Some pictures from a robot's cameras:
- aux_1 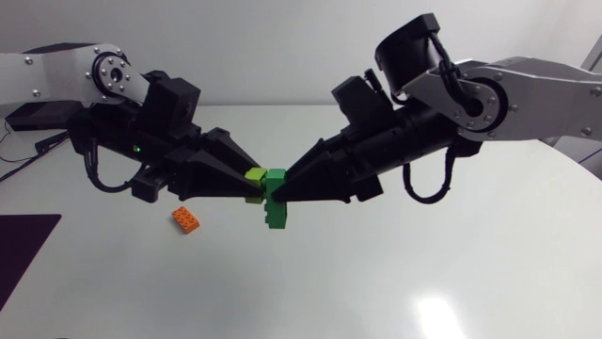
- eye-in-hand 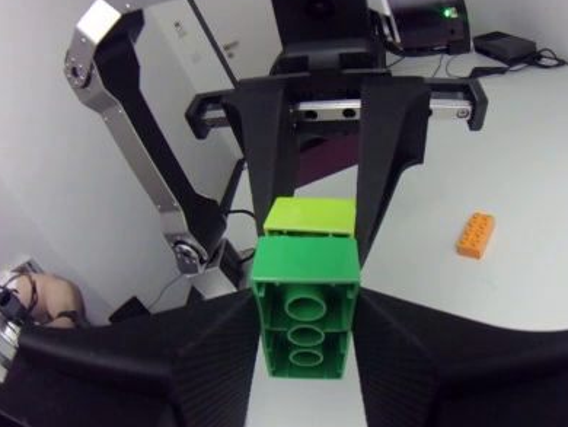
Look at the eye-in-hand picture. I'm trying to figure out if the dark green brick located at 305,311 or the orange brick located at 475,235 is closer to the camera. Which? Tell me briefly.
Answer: Looks like the dark green brick.
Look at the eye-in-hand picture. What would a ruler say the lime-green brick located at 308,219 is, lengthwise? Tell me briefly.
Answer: 31 mm or so.
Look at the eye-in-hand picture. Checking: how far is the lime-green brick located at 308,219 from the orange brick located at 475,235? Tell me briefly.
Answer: Roughly 353 mm.
